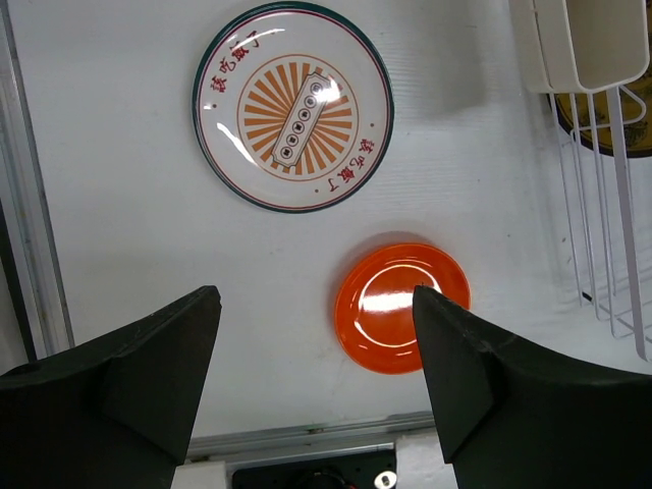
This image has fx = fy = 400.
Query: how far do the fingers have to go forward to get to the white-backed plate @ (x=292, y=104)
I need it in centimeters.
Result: 24.8
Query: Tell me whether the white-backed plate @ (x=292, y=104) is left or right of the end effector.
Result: left
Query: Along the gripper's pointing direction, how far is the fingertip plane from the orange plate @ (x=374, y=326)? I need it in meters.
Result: 0.126
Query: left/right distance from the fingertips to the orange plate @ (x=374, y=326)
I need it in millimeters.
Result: 55 right
